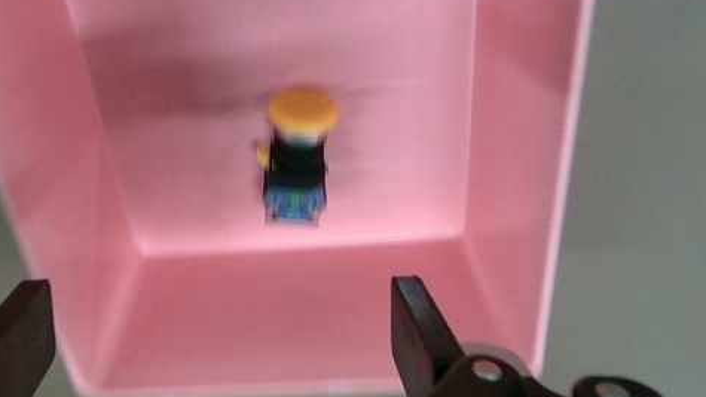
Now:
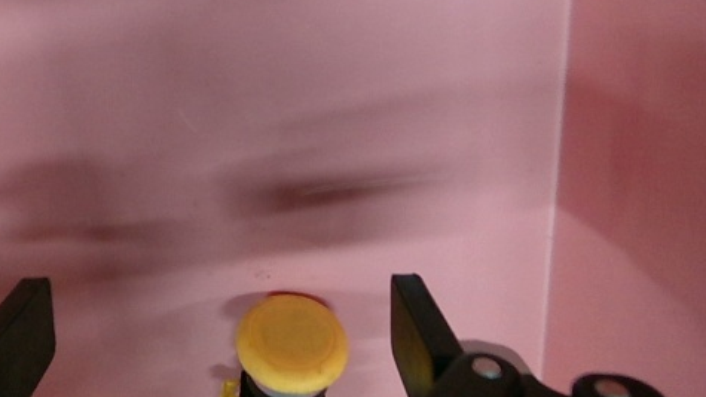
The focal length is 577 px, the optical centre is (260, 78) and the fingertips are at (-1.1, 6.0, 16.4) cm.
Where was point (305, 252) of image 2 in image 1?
[312, 58]
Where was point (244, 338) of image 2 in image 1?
[273, 107]
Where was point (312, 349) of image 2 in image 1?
[315, 111]
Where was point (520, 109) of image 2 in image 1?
out of view
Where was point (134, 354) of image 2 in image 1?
[202, 134]
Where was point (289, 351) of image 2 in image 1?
[301, 112]
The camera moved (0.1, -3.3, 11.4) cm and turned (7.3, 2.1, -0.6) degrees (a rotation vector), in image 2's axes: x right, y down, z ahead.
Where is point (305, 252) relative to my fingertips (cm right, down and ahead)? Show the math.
Match in image 1: (312, 58)
Lens distortion: small
Without the rotation = (312, 58) rotated by (-7.3, -2.1, 0.6) degrees = (291, 132)
Parallax in y = 132 - 252 = -120 px
Pixels from centre = 132 - 78 = 54 px
Depth = (focal length * move down - pixels from centre * move ahead) / parallax = (577 * (-3.3) - 54 * 11.4) / (-120) = (-1904.1 - 615.6) / (-120) = -2519.7 / (-120) = 21.0 cm
Right of the camera = (x - centre x) * depth / focal length = (305 - 260) * 21.0 / 577 = 1.6 cm
Down from the camera = (y - centre y) * depth / focal length = (252 - 78) * 21.0 / 577 = 6.3 cm
Offset = (right, down, depth) - fingertips = (1.6, 6.3, 21.0) - (-1.1, 6.0, 16.4) = (2.7, 0.3, 4.6) cm
Would closing now pinch that exact spot? no
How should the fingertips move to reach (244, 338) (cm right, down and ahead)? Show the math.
Match in image 1: (273, 107)
Lens distortion: small
Without the rotation = (273, 107) rotated by (-7.3, -2.1, 0.6) degrees = (251, 182)
Parallax in y = 182 - 338 = -156 px
Pixels from centre = 182 - 78 = 104 px
Depth = (focal length * move down - pixels from centre * move ahead) / parallax = (577 * (-3.3) - 104 * 11.4) / (-156) = (-1904.1 - 1185.6) / (-156) = -3089.7 / (-156) = 19.8 cm
Right of the camera = (x - centre x) * depth / focal length = (244 - 260) * 19.8 / 577 = -0.5 cm
Down from the camera = (y - centre y) * depth / focal length = (338 - 78) * 19.8 / 577 = 8.9 cm
Offset = (right, down, depth) - fingertips = (-0.5, 8.9, 19.8) - (-1.1, 6.0, 16.4) = (0.6, 2.9, 3.4) cm
Would closing now pinch that exact spot? no
